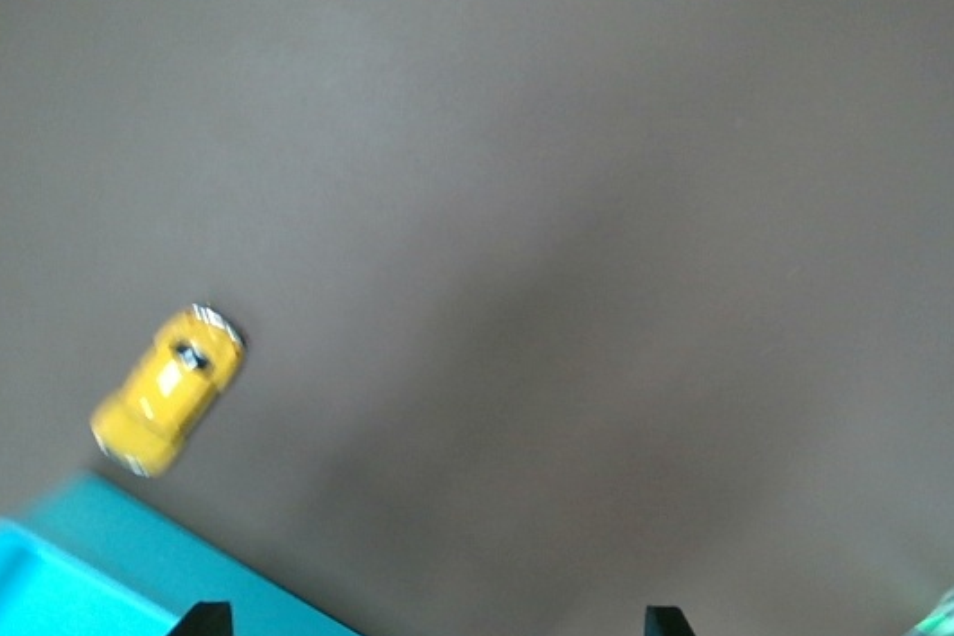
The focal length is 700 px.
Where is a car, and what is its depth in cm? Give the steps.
Position in the image: (169, 390)
Edges: (136, 363), (202, 416)
Span in pixels = √((202 - 136)² + (416 - 363)²) = 85 px
Real span ≈ 4.3 cm
Distance = focal length · real span / span in pixels = 700 · 4.3 / 85 = 35.4 cm
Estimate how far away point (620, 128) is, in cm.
37.7
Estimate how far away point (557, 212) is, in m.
0.384
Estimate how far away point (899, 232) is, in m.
0.413
